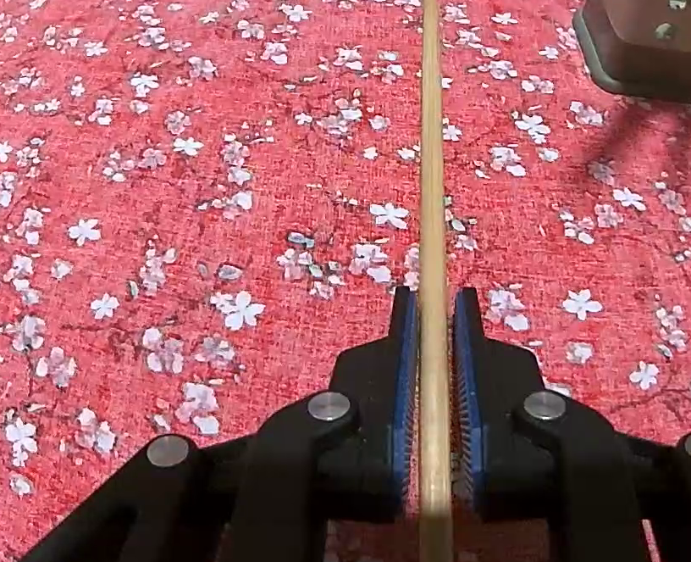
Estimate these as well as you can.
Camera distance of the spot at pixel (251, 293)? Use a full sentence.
The camera sees the spot at pixel (251, 293) at a depth of 14 cm.
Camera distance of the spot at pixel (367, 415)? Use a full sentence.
The camera sees the spot at pixel (367, 415) at a depth of 8 cm.
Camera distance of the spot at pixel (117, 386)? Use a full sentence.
The camera sees the spot at pixel (117, 386) at a depth of 12 cm.
